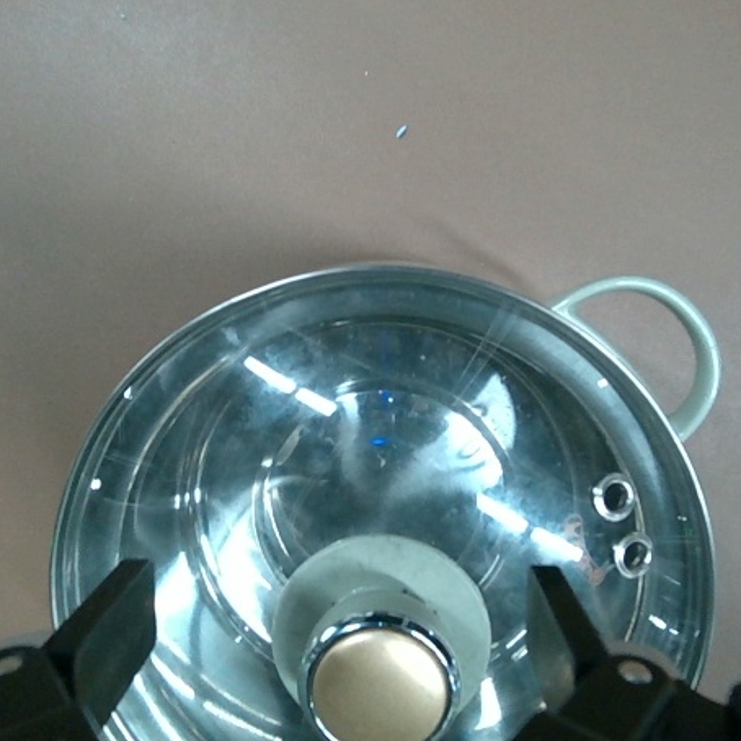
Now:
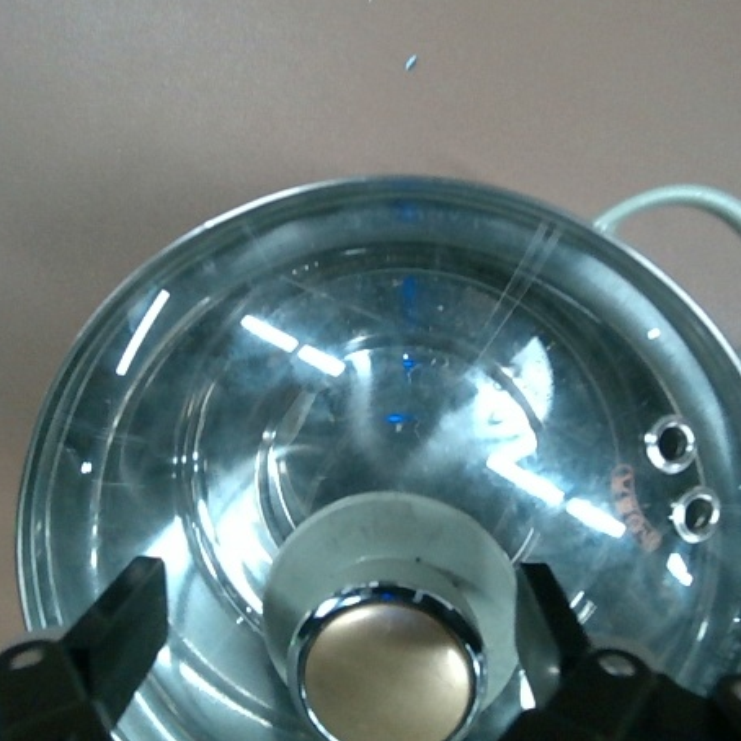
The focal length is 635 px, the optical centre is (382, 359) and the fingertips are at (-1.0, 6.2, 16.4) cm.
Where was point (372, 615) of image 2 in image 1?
[369, 639]
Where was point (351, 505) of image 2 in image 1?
[350, 544]
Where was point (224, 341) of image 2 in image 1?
[230, 380]
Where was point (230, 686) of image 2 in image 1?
[239, 705]
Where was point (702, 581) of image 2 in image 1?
[637, 613]
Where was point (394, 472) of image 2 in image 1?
[378, 502]
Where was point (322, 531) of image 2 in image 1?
[325, 566]
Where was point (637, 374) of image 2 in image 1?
[589, 430]
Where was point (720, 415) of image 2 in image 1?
[657, 469]
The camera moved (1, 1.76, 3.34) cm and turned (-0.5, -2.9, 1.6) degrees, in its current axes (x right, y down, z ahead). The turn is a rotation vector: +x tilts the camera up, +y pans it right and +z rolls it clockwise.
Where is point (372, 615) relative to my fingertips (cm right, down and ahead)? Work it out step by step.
Match in image 1: (369, 639)
Lens distortion: small
Corrected for the turn = (369, 639) rotated by (0.5, 2.9, -1.6) degrees = (409, 632)
Disparity in x = 409 − 372 = 37 px
Pixels from centre = 409 − 382 = 27 px
Depth = (focal length × move right − pixels from centre × move ahead) ÷ disparity = (635 × 1 − 27 × 3.34) ÷ 37 = (635 − 90.18) ÷ 37 = 544.82 ÷ 37 = 14.7 cm
Right of the camera = (x − centre x) × depth ÷ focal length = (372 − 382) × 14.7 ÷ 635 = -0.2 cm
Down from the camera = (y − centre y) × depth ÷ focal length = (615 − 359) × 14.7 ÷ 635 = 5.9 cm
Offset = (right, down, depth) − fingertips = (-0.2, 5.9, 14.7) − (-1.0, 6.2, 16.4) = (0.8, -0.3, -1.7) cm
Would the fingertips close on that exact spot? yes
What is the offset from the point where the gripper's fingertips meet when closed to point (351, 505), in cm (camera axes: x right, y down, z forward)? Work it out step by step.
Match in image 1: (350, 544)
Lens distortion: small
Corrected for the turn = (350, 544) rotated by (0.5, 2.9, -1.6) degrees = (387, 538)
Disparity in x = 387 − 351 = 36 px
Pixels from centre = 387 − 382 = 5 px
Depth = (focal length × move right − pixels from centre × move ahead) ÷ disparity = (635 × 1 − 5 × 3.34) ÷ 36 = (635 − 16.7) ÷ 36 = 618.3 ÷ 36 = 17.2 cm
Right of the camera = (x − centre x) × depth ÷ focal length = (351 − 382) × 17.2 ÷ 635 = -0.8 cm
Down from the camera = (y − centre y) × depth ÷ focal length = (505 − 359) × 17.2 ÷ 635 = 4.0 cm
Offset = (right, down, depth) − fingertips = (-0.8, 4.0, 17.2) − (-1.0, 6.2, 16.4) = (0.2, -2.2, 0.8) cm
Would the fingertips close on that exact spot? no
